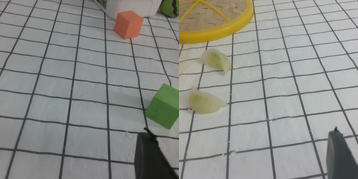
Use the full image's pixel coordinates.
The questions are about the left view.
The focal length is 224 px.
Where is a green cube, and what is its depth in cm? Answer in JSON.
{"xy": [166, 105], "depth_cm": 26.6}
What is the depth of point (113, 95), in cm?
31.6
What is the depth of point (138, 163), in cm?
10.6
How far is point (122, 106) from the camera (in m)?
0.303
